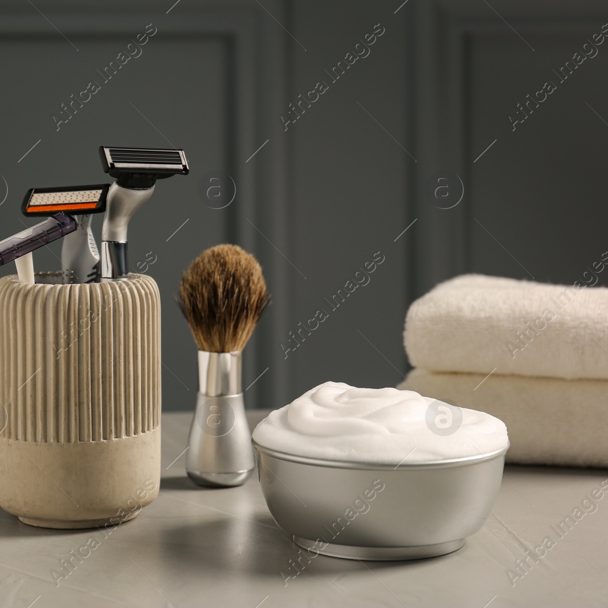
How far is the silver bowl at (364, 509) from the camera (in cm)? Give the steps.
Edge pixels: (259, 484), (500, 488)
Real size across the view ≈ 10.7 cm
Apparent size = √((500 − 259)² + (488 − 484)²) = 241 px
Focal length ≈ 2320 px
Distance = focal length × real size ÷ apparent size = 2320 × 10.7 ÷ 241 = 103.0 cm
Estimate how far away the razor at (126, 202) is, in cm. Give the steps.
Edge pixels: (122, 148), (122, 279)
Real size across the view ≈ 6.1 cm
Apparent size = 279 − 148 = 131 px
Distance = focal length × real size ÷ apparent size = 2320 × 6.1 ÷ 131 = 108.0 cm
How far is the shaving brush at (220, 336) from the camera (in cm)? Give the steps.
Edge pixels: (227, 244), (206, 485)
Real size across the view ≈ 11.8 cm
Apparent size = √((227 − 206)² + (485 − 244)²) = 242 px
Distance = focal length × real size ÷ apparent size = 2320 × 11.8 ÷ 242 = 113.1 cm
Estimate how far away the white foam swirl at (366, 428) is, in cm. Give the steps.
Edge pixels: (265, 417), (509, 441)
Real size across the view ≈ 11.0 cm
Apparent size = √((509 − 265)² + (441 − 417)²) = 245 px
Distance = focal length × real size ÷ apparent size = 2320 × 11.0 ÷ 245 = 104.2 cm
